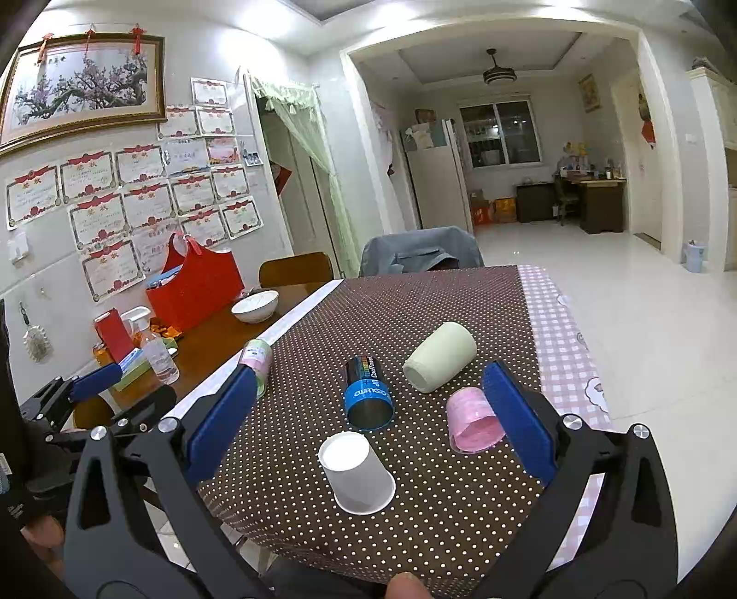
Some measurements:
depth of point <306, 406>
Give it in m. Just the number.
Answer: 0.44
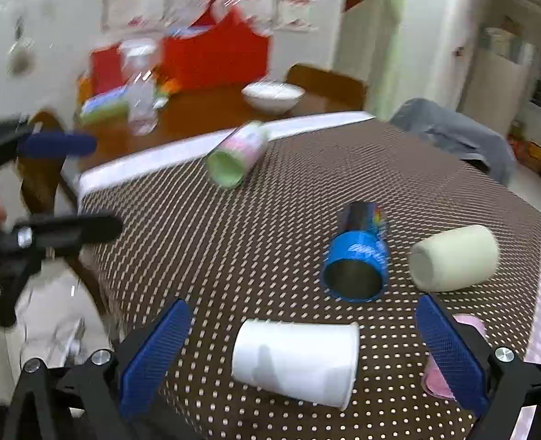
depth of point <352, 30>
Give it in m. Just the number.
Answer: 1.98
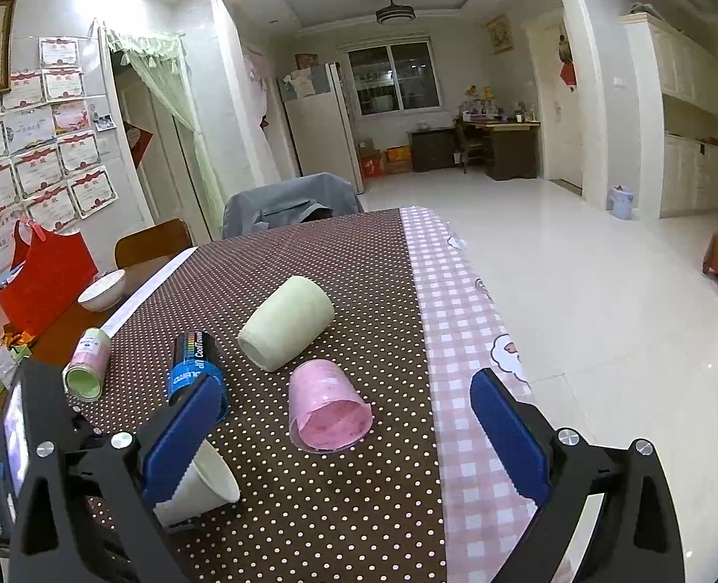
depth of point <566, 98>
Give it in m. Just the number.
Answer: 2.51
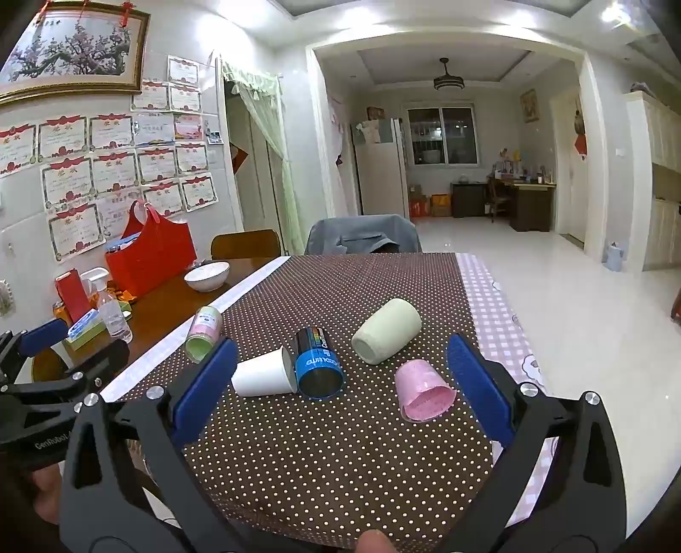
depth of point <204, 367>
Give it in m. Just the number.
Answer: 0.08
